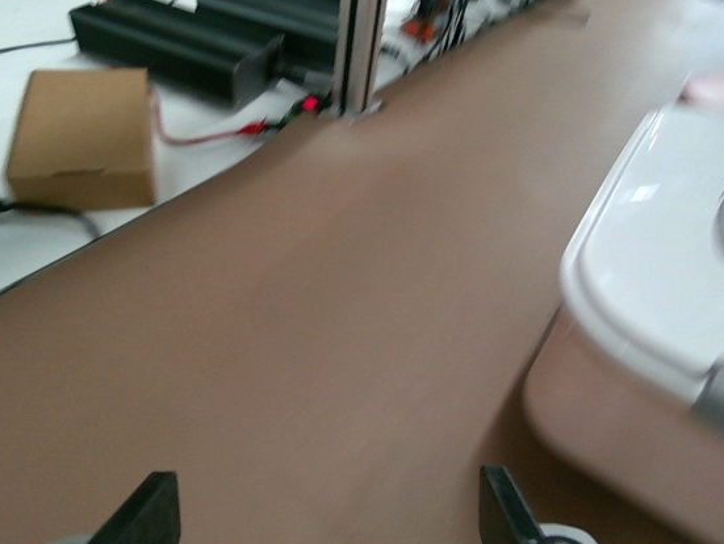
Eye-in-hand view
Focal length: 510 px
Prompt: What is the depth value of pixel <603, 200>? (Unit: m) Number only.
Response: 0.337

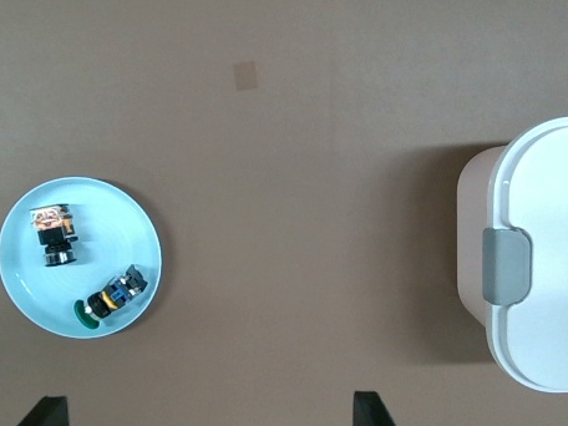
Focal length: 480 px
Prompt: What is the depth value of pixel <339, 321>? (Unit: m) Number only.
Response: 0.571

